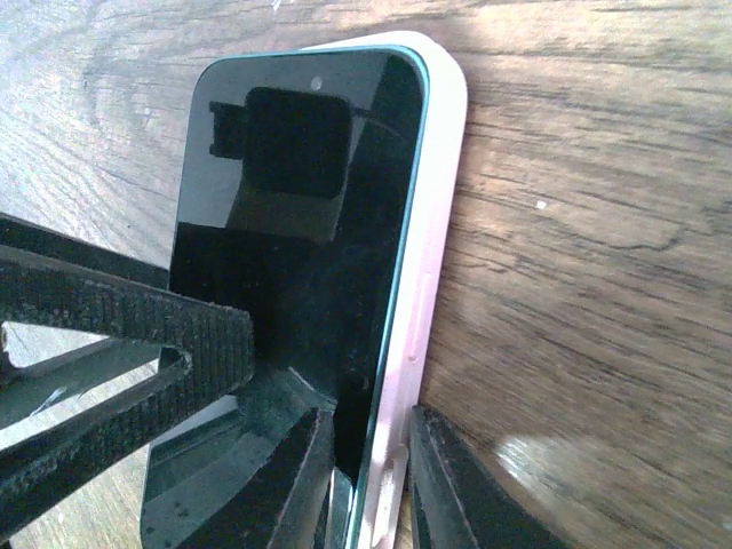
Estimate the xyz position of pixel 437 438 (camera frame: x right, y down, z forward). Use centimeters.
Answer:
(1.3, 2.8, 7.7)

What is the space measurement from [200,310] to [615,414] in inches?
3.16

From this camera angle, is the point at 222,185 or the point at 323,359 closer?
the point at 323,359

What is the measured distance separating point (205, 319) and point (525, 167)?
71 mm

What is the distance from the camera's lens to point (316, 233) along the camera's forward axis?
100 millimetres

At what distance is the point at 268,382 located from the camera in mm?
108

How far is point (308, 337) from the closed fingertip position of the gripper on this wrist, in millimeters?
25

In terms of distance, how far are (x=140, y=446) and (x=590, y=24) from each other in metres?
0.116

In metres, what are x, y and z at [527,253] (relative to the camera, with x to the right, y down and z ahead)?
(0.032, -0.004, 0.086)

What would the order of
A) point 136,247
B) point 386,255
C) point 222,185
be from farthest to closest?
1. point 136,247
2. point 222,185
3. point 386,255

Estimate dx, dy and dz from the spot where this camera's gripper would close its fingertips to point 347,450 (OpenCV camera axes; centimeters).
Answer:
(-0.5, 0.2, -0.2)

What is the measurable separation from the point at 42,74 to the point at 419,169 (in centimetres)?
28.5

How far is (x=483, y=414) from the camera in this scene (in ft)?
0.296

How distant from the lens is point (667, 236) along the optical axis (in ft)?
0.236

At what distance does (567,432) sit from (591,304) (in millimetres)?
24

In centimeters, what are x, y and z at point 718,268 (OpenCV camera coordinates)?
(5.5, -0.1, 6.8)

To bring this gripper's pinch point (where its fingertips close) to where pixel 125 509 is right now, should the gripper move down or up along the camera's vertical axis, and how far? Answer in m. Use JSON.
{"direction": "down", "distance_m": 0.063}

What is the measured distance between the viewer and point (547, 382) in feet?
0.272

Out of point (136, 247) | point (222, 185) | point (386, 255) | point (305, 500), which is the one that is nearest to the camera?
point (305, 500)

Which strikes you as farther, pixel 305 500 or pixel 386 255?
pixel 386 255

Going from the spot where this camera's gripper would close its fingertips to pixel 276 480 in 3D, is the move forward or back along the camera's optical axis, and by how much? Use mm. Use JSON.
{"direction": "back", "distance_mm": 32}

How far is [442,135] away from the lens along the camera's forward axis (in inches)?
3.36

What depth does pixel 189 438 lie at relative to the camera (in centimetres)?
12.7

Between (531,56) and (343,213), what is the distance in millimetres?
48

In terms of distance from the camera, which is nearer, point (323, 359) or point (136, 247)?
point (323, 359)

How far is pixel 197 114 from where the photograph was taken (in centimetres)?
12.9

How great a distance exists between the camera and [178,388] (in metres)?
0.090
